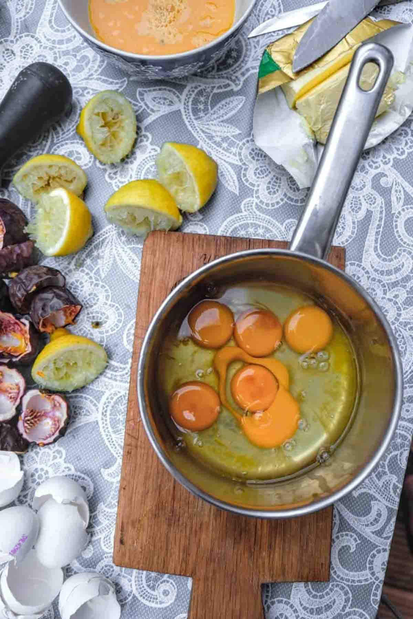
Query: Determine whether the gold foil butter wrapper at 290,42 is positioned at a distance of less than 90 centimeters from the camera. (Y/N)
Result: Y
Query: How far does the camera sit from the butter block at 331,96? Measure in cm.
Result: Depth: 65.9 centimeters.
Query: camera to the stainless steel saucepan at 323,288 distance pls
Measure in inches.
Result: 23.5 inches.
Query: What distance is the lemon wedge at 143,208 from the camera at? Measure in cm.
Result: Its depth is about 65.4 centimeters.
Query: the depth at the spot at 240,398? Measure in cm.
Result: About 61.5 centimeters.
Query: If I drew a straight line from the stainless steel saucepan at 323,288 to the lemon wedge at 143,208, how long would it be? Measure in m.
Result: Looks like 0.152 meters.
